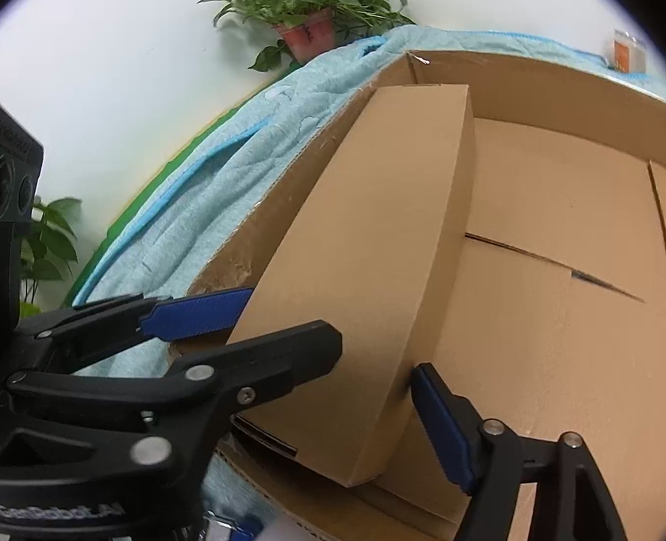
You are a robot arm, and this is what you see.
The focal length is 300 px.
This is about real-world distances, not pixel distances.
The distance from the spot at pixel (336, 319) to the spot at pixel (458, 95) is 19.7 cm.
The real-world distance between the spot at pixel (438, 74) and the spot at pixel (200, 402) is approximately 36.6 cm.
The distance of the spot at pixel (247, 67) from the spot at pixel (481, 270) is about 84.0 cm.
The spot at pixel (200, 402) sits 6.0 cm from the camera.
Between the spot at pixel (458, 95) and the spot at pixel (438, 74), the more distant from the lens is the spot at pixel (438, 74).
